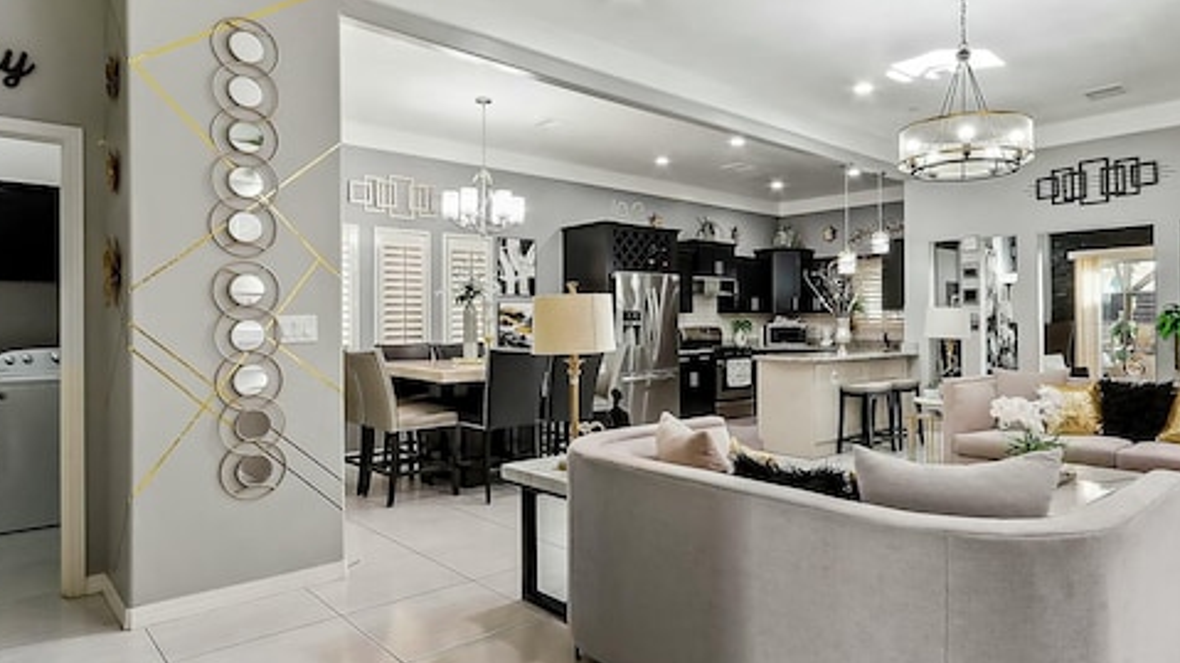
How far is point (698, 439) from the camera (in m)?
2.395
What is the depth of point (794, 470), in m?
2.075
